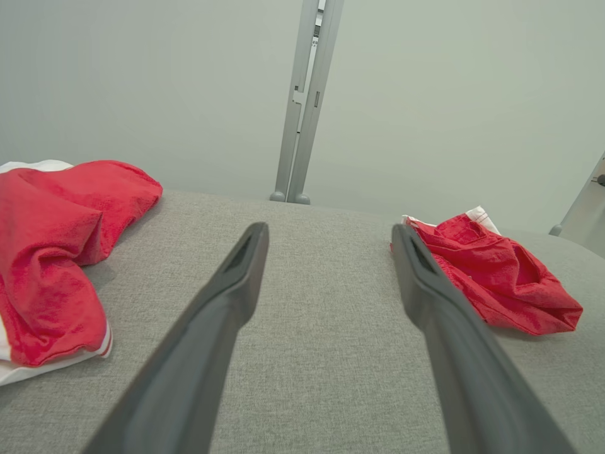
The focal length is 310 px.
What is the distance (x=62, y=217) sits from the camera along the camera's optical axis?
232 millimetres

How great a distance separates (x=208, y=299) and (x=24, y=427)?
7.66 inches

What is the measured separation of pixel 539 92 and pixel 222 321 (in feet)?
3.457

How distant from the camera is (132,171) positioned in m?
0.395

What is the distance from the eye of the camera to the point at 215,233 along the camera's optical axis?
14.31 inches

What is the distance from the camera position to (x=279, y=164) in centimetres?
78.8

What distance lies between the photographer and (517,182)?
92.5 centimetres

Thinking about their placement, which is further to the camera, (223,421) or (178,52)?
(178,52)

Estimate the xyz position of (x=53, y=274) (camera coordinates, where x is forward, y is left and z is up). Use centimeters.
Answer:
(21.0, 16.4, -3.2)

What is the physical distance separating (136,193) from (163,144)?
420 mm

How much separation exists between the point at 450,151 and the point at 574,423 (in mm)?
736

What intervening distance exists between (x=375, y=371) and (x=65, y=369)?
217 millimetres

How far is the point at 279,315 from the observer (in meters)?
0.273

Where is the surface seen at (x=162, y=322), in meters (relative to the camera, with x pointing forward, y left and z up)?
(0.250, 0.110, -0.075)

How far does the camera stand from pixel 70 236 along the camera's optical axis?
0.752 ft

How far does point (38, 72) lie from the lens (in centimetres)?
60.8

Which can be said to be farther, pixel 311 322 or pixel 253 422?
pixel 311 322

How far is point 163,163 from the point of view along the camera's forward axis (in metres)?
0.741

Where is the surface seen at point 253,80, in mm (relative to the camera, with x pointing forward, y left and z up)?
(678, 107, 325)

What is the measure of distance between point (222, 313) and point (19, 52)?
81.8cm

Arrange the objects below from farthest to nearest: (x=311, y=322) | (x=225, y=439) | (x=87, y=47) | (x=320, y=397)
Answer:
(x=87, y=47) → (x=311, y=322) → (x=320, y=397) → (x=225, y=439)

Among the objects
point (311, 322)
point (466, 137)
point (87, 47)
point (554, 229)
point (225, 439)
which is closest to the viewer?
point (225, 439)

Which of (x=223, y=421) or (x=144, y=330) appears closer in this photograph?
(x=223, y=421)
